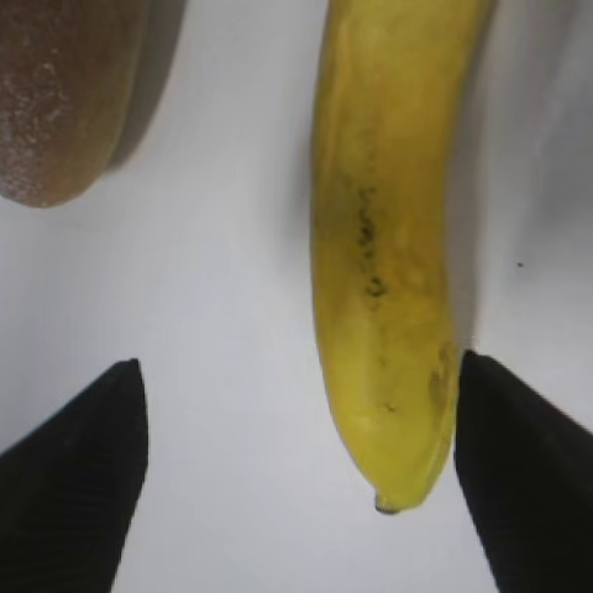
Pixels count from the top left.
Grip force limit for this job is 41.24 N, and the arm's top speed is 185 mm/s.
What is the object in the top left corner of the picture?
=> A rounded brown object, perhaps bread
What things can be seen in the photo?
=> A yellow banana, part of a rounded brown object, and two dark gripper fingers are seen over a white surface.
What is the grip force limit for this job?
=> The grip force limit is 41.24 N.
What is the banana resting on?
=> A plain white surface
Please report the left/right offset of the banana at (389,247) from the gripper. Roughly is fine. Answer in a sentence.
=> To line the gripper up with the banana at (389,247), it needs to move 2 centimetres right.
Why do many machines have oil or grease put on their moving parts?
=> Oil or grease cuts friction, so the parts move smoothly and wear out more slowly.
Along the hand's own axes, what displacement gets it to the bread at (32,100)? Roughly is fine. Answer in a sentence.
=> For the jaws to reach the bread at (32,100), they need to travel 6 centimetres left, 5 centimetres up and 5 centimetres forward.
